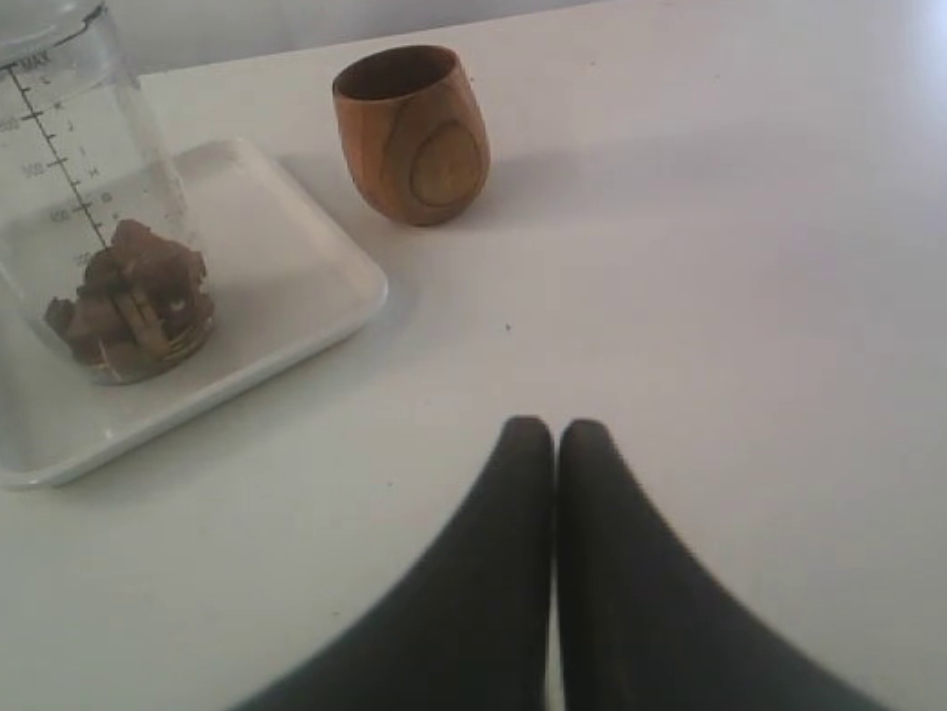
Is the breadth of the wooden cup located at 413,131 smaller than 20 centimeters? yes
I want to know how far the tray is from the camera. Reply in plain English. Roughly 46.9 centimeters.
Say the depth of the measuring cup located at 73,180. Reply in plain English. Maybe 36.7 centimeters.
